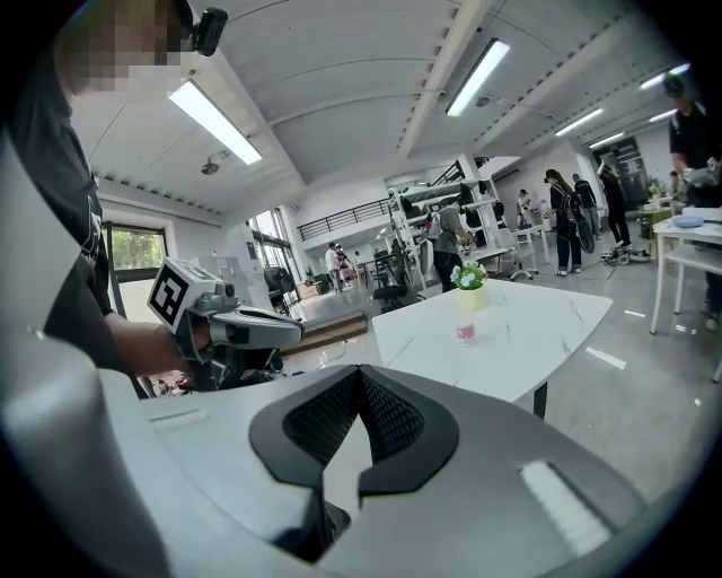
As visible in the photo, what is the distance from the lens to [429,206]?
2568 millimetres

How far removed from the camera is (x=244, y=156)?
133.3cm

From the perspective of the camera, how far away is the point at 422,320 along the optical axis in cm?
67.6

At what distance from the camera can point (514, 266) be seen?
2481 millimetres

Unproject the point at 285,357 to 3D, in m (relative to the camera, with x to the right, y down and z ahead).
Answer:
(-1.242, 1.241, 2.498)

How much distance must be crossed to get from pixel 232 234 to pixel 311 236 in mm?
2190

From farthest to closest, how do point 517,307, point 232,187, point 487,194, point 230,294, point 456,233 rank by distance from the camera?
1. point 487,194
2. point 232,187
3. point 456,233
4. point 517,307
5. point 230,294

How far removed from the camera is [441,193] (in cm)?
272.8

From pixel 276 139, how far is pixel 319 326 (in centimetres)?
280.5

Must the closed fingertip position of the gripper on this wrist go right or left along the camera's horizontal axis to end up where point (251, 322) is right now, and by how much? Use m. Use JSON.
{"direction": "left", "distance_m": 0.108}

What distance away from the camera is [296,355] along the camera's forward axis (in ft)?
8.140

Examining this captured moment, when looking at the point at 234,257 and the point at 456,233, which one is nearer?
the point at 456,233

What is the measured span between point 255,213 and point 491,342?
3760 mm

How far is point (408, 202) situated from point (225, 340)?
268.8 cm

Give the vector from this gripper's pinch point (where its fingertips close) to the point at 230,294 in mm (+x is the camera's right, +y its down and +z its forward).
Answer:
(-180, -35, 99)

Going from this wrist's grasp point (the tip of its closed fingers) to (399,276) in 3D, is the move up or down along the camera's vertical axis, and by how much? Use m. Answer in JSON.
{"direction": "up", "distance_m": 0.140}

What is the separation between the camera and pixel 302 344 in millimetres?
2563

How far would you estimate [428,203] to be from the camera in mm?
2568

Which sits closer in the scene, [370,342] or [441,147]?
[370,342]

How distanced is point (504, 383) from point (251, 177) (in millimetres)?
3367

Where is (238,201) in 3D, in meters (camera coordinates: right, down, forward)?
(-2.350, -1.516, 2.639)

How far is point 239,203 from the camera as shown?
272.0cm

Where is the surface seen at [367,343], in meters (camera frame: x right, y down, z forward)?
(0.068, 0.850, 2.224)

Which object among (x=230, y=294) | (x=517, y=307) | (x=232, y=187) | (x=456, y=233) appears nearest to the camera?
(x=230, y=294)

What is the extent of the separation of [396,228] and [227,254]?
339.2cm

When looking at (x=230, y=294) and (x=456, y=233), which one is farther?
(x=456, y=233)

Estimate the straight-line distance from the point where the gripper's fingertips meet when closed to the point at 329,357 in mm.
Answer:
2302
